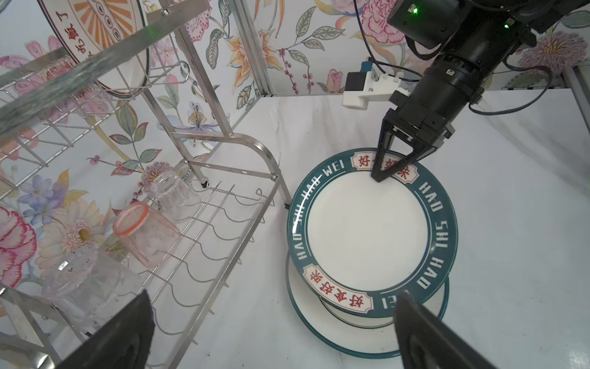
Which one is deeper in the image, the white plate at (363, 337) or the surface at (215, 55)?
the surface at (215, 55)
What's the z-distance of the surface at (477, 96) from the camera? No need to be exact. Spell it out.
twenty-eight centimetres
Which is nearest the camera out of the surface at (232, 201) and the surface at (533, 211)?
the surface at (533, 211)
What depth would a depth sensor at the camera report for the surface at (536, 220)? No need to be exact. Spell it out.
thirty-five centimetres
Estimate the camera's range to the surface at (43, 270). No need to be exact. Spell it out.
forty-one centimetres
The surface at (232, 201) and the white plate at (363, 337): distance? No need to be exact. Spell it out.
thirty-two centimetres
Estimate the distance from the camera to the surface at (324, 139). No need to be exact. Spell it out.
fifty-seven centimetres
